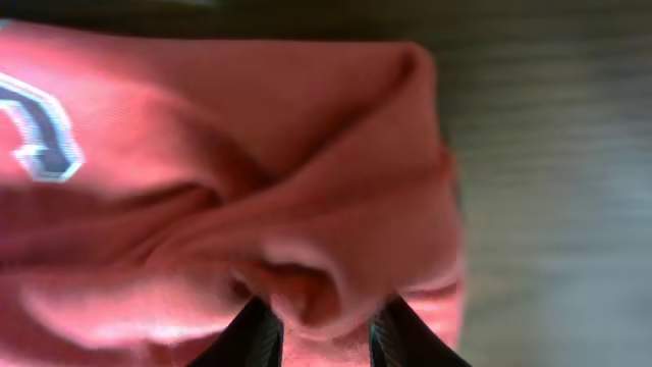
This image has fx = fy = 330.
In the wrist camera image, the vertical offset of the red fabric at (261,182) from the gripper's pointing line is 0.04 m up.
